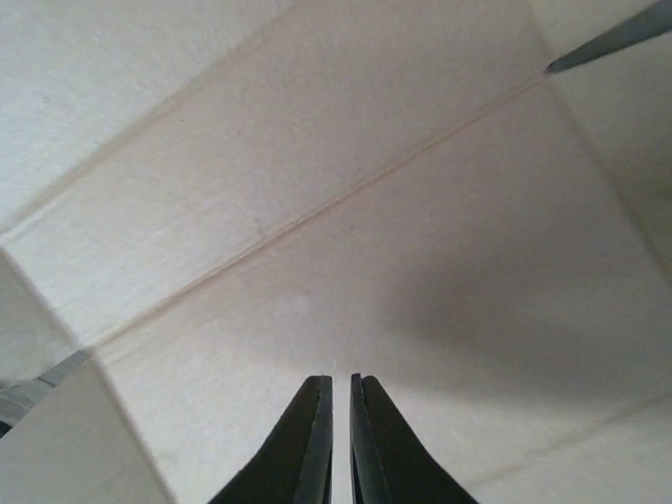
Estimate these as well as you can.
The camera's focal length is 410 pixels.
Pixel [296, 349] is how far from the camera?
Answer: About 142 millimetres
Pixel [232, 292] is how far from the camera?
Answer: About 148 millimetres
Pixel [227, 382] is how far from the camera?
Answer: About 153 millimetres
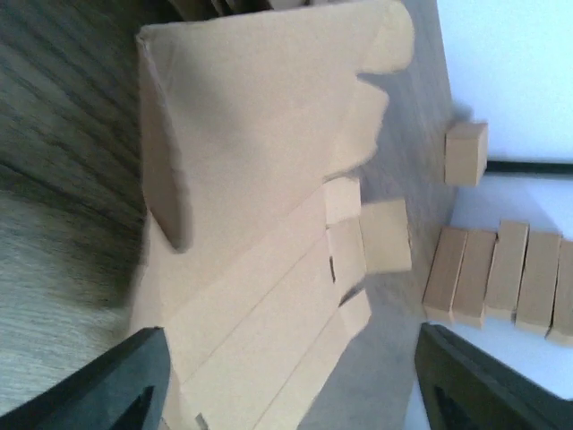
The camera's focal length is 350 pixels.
Pixel [111, 64] is how far from the camera?
Answer: About 147 millimetres
Pixel [165, 109] is how far from the camera?
Answer: About 93 millimetres
Pixel [164, 124] is how far from the camera?
Answer: About 94 millimetres
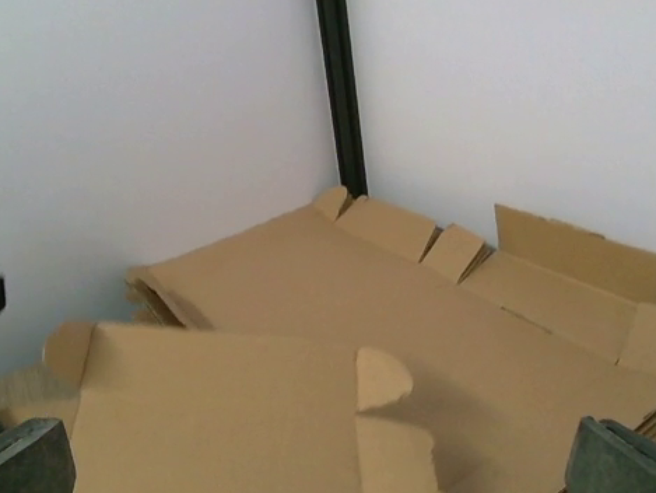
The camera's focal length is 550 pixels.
Pixel [273, 282] is how far from the camera?
Answer: About 651 millimetres
Pixel [72, 336] is how far from the camera?
Answer: About 337 millimetres
Pixel [487, 336] is how far from the camera?
Answer: About 513 millimetres
